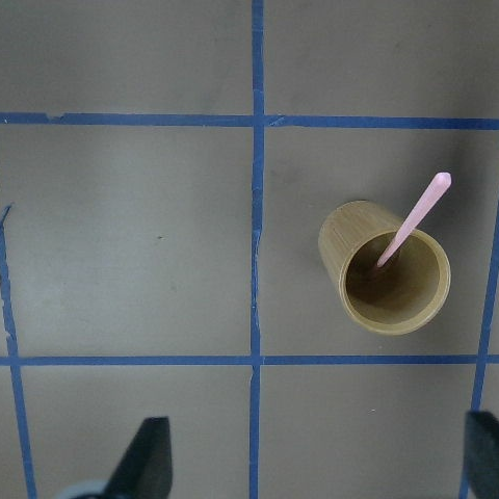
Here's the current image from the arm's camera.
Query: side-to-side offset of the cup near 391,304 from fingertips
(Unit: m) Digits only. Positive means right.
Result: 0.079
Query: Determine if the end effector, advanced 0.1 meters along its pointing direction, would still be short of the cup near 391,304.
Result: yep
